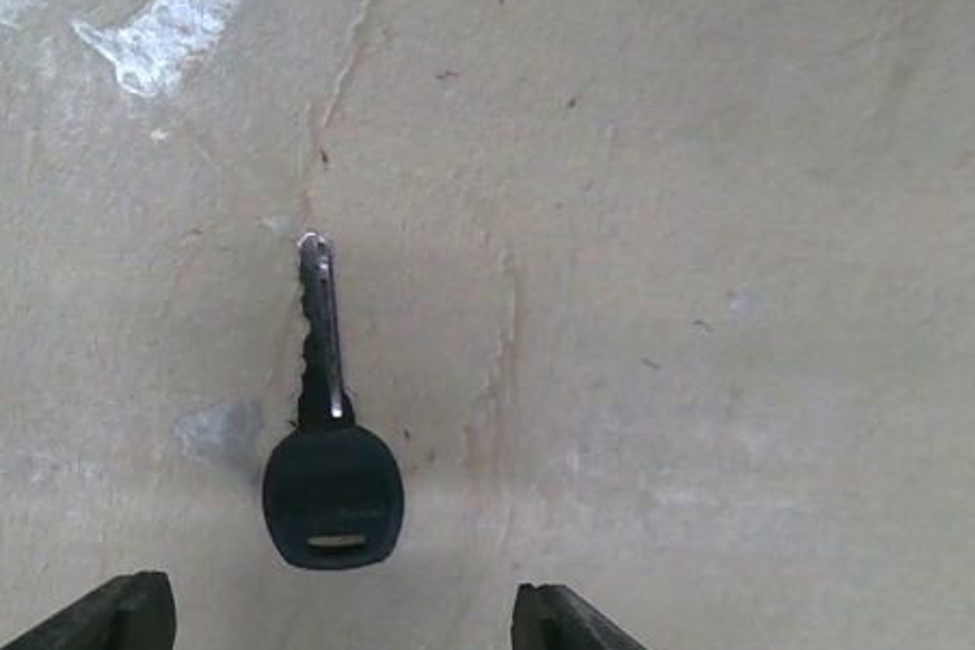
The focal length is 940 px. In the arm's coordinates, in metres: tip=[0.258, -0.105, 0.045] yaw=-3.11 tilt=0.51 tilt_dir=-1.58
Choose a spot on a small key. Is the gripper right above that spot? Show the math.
Small key: at (334, 471)
Where the gripper would land: (345, 517)
Gap right in the image ≈ -0.002 m
Gap up in the image ≈ 0.009 m
Image right, in the arm's axes = (cos(yaw), sin(yaw)) = (cos(-3.11), sin(-3.11)) = (-1.000, -0.032)
Image up, in the arm's axes = (-sin(yaw), cos(yaw)) = (0.032, -1.000)
Move = gap right × image right + gap up × image up = -0.002 × (-1.000, -0.032) + 0.009 × (0.032, -1.000) = (0.002, -0.009) m
Goal = tip + move = (0.258, -0.105) + (0.002, -0.009) = (0.260, -0.114) m
Length of the move = √(0.002² + (-0.009)²) = 0.009 m
Lined up (within 0.02 m)? 0.009 < 0.02, so yes
